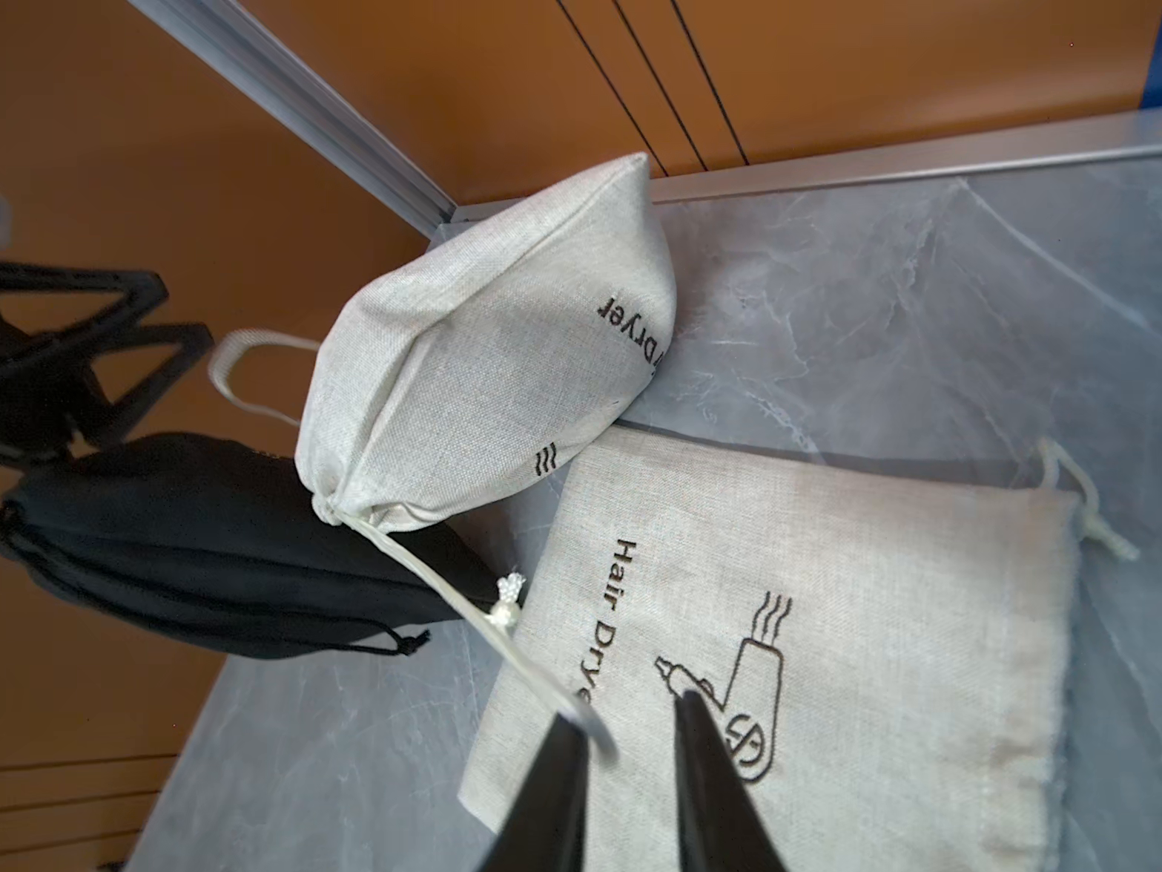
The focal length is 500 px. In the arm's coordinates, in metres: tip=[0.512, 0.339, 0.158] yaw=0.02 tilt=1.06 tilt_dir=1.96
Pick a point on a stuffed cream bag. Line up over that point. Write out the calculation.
Stuffed cream bag: pixel (489, 347)
Where the gripper would land: (820, 719)
Error right in the image ≈ -0.088 m
Error up in the image ≈ 0.131 m
Image right, in the arm's axes = (cos(yaw), sin(yaw)) = (cos(0.02), sin(0.02)) = (1.000, 0.020)
Image up, in the arm's axes = (-sin(yaw), cos(yaw)) = (-0.020, 1.000)
Move = error right × image right + error up × image up = -0.088 × (1.000, 0.020) + 0.131 × (-0.020, 1.000) = (-0.091, 0.129) m
New position = tip + move = (0.512, 0.339) + (-0.091, 0.129) = (0.421, 0.468) m
Length of the move = √((-0.091)² + 0.129²) = 0.158 m
Lined up before the move (within 0.02 m)? 0.158 ≥ 0.02, so no
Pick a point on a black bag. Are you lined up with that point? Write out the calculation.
Black bag: pixel (187, 539)
Where the gripper would land: (820, 719)
Error right in the image ≈ -0.226 m
Error up in the image ≈ 0.064 m
Image right, in the arm's axes = (cos(yaw), sin(yaw)) = (cos(0.02), sin(0.02)) = (1.000, 0.020)
Image up, in the arm's axes = (-sin(yaw), cos(yaw)) = (-0.020, 1.000)
Move = error right × image right + error up × image up = -0.226 × (1.000, 0.020) + 0.064 × (-0.020, 1.000) = (-0.227, 0.059) m
New position = tip + move = (0.512, 0.339) + (-0.227, 0.059) = (0.285, 0.398) m
Length of the move = √((-0.227)² + 0.059²) = 0.235 m
Lined up (within 0.02 m)? 0.235 ≥ 0.02, so no
